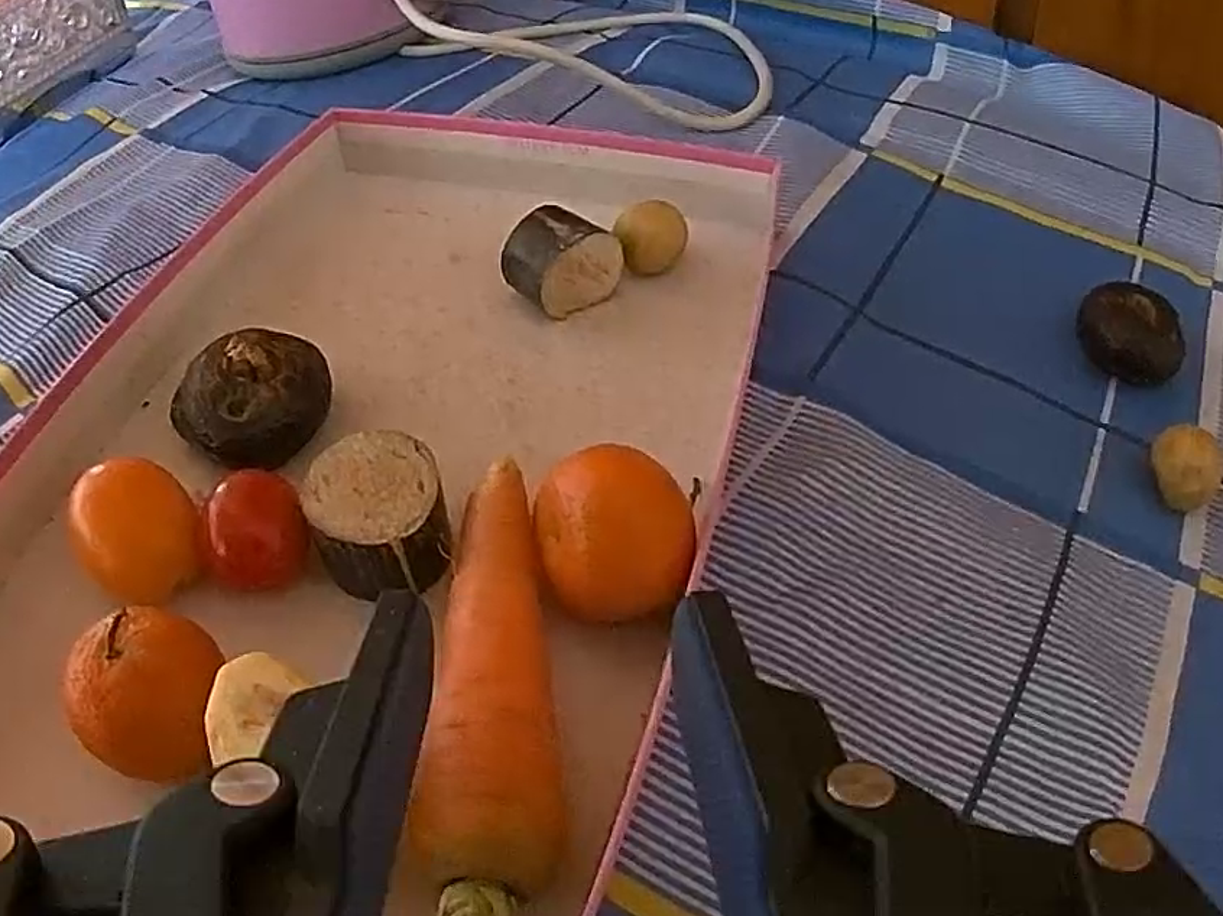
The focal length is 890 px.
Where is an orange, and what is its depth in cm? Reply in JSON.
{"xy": [618, 535], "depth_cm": 19.1}
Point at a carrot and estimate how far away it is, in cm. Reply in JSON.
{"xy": [492, 672], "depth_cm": 17.5}
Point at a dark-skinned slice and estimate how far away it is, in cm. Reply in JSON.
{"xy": [564, 263], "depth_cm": 27.8}
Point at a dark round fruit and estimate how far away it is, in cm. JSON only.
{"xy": [1131, 333], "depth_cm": 26.0}
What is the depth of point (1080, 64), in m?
0.418
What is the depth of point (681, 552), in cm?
19.1
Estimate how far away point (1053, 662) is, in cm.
19.4
